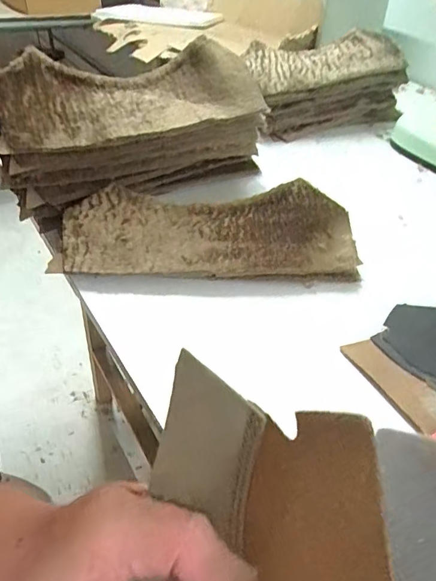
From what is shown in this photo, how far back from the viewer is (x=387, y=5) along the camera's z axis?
109.8cm

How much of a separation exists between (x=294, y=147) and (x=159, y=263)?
438 millimetres

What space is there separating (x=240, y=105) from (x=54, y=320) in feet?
3.40

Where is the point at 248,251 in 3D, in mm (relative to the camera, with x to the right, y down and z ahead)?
(36, -45, 513)

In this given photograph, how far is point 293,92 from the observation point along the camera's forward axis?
2.595 feet

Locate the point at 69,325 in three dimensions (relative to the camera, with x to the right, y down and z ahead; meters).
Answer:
(-0.467, 0.110, 1.391)

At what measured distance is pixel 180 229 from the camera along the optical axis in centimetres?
53.0

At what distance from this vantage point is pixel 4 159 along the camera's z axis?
19.61 inches

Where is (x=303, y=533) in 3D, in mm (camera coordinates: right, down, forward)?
(29, 83, 152)

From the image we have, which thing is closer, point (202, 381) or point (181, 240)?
point (202, 381)

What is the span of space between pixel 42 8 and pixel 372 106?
1.72m

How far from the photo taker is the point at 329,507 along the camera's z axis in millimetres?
146

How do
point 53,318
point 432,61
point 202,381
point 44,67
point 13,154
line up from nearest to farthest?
point 202,381 < point 13,154 < point 44,67 < point 432,61 < point 53,318

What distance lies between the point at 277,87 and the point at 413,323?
1.744ft

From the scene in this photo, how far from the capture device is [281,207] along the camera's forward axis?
1.804 ft

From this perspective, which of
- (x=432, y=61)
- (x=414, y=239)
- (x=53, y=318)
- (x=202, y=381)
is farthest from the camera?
(x=53, y=318)

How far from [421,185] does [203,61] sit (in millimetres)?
403

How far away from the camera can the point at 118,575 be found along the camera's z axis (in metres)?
0.15

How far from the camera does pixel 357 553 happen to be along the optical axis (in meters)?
0.14

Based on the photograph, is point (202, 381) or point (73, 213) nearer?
point (202, 381)

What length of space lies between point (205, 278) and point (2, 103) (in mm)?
305

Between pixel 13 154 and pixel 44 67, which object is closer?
pixel 13 154

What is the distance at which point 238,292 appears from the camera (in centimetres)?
51.1
